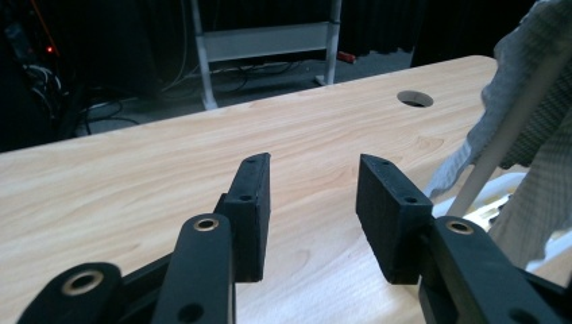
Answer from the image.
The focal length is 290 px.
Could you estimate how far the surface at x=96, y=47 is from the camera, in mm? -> 1378 mm.
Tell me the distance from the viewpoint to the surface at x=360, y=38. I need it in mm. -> 2165 mm.
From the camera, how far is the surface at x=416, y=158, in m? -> 0.310 m.
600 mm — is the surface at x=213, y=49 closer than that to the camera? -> No.
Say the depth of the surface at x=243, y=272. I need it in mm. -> 80 mm.
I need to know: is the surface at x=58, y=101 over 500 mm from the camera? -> Yes.
